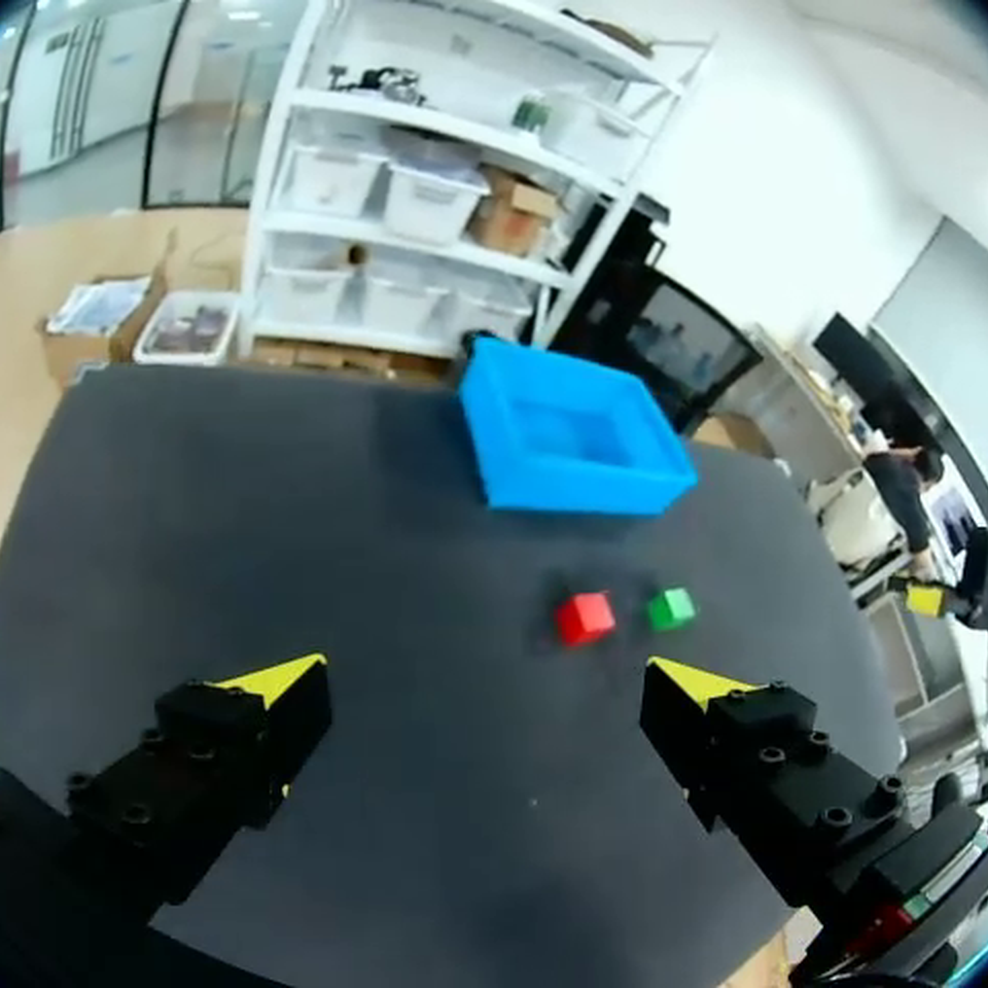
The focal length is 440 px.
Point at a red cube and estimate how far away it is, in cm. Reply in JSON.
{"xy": [583, 616], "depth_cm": 31.8}
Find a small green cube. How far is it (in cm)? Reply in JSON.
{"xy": [669, 608], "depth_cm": 36.3}
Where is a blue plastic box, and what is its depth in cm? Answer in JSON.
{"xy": [571, 433], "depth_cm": 50.2}
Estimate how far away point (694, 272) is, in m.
1.890
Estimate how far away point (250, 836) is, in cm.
16.3
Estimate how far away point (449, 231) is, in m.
1.129
